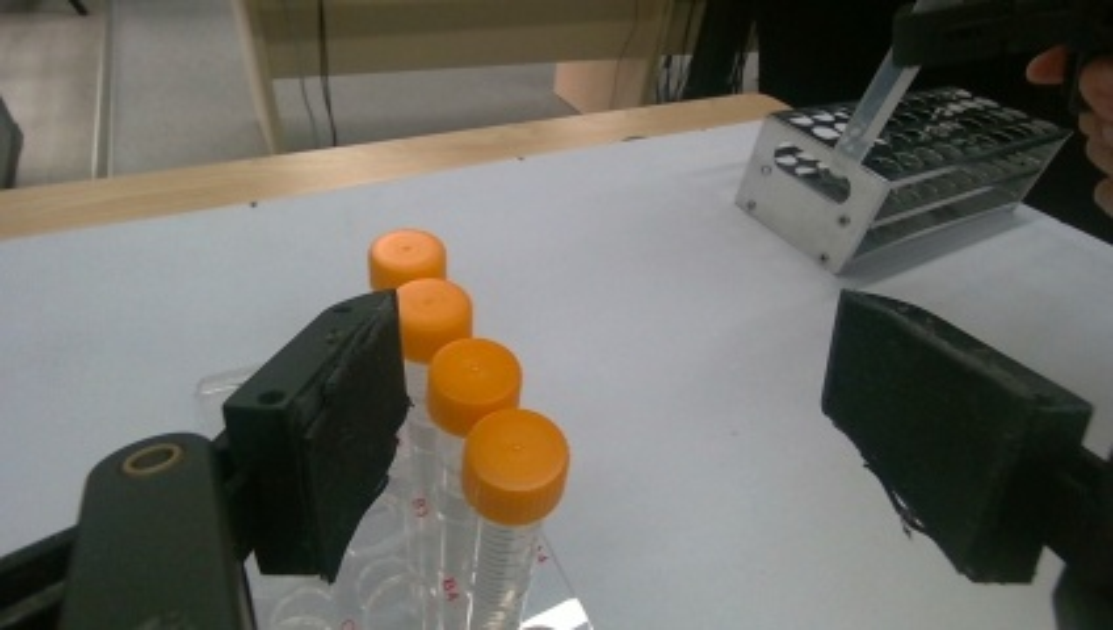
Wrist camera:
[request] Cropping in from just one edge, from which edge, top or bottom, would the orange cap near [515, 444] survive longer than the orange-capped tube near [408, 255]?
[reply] top
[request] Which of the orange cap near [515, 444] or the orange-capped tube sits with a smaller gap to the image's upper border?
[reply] the orange-capped tube
